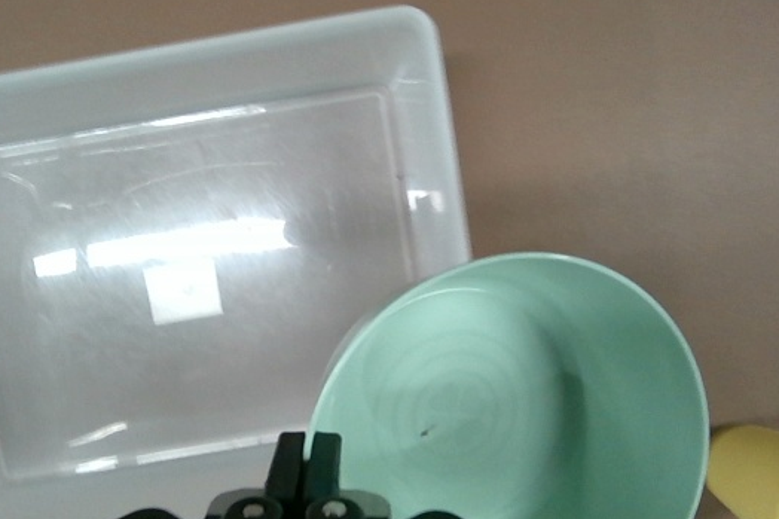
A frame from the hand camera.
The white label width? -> 0.045 metres
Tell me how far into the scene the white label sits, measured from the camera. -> 0.371 metres
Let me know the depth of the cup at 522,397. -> 0.212 metres
